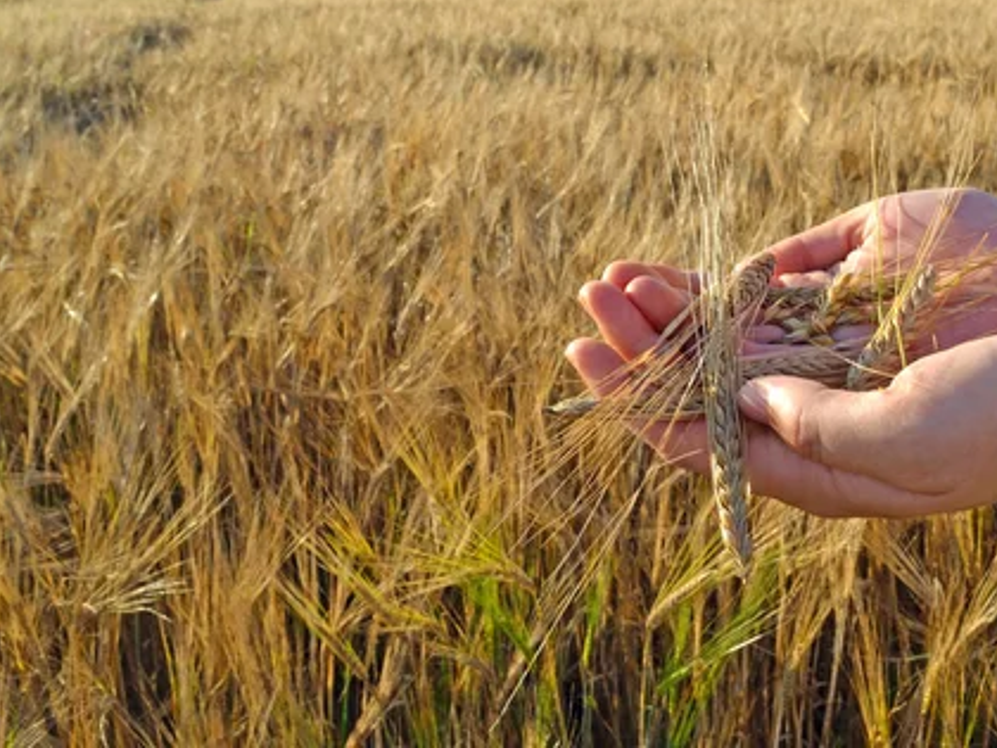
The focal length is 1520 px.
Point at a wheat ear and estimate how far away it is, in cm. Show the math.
Position in the image: (727, 404)
Endpoints: (741, 571), (746, 264)
Apparent span = √((746 - 741)² + (571 - 264)²) = 307 px
Physical span ≈ 10.0 cm
Depth = focal length × physical span / apparent span = 1520 × 10.0 / 307 = 49.5 cm
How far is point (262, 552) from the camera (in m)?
0.518
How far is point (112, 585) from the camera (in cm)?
52.0
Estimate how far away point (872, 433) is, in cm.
49.2
